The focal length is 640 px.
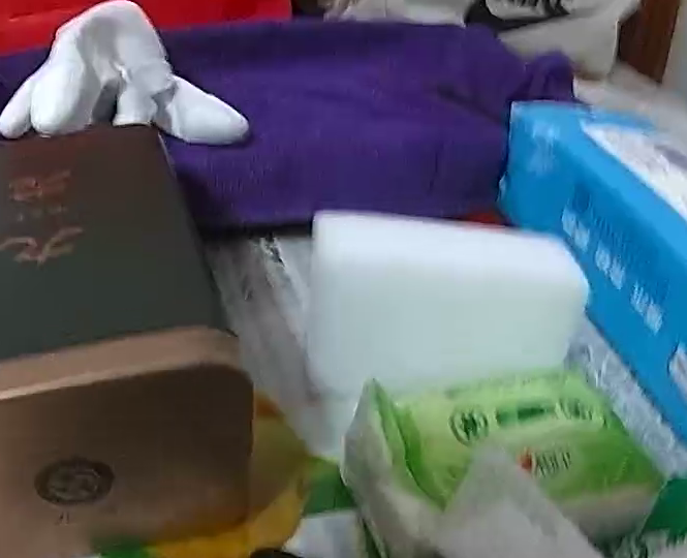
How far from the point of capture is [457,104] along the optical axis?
1.322 ft

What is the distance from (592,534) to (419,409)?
0.055 m

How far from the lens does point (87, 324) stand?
12.0 centimetres

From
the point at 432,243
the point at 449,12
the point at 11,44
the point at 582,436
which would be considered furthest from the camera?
the point at 449,12

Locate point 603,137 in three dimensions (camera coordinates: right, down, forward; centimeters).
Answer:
(11.1, -6.5, 25.2)

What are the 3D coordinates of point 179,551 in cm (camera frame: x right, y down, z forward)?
(-4.1, 6.8, 14.6)

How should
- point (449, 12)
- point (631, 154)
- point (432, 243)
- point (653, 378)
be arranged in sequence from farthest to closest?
point (449, 12), point (631, 154), point (653, 378), point (432, 243)

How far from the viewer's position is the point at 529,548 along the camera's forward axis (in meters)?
0.116

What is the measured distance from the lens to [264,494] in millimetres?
164

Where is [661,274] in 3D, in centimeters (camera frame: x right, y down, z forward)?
(11.1, -0.8, 20.3)

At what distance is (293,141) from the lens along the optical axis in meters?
0.327

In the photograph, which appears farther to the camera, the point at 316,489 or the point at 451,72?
the point at 451,72

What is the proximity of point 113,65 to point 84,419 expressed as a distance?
0.753 feet

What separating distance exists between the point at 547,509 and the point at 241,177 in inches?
6.36

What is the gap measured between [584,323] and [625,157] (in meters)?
0.071

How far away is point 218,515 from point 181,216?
77mm

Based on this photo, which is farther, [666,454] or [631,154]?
[631,154]

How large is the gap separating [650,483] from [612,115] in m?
0.193

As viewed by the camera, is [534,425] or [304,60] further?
[304,60]

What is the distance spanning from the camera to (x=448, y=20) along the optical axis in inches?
19.35

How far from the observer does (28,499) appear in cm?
12.0

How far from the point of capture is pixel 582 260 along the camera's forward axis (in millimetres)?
248

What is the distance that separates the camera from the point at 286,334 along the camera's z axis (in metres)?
0.218
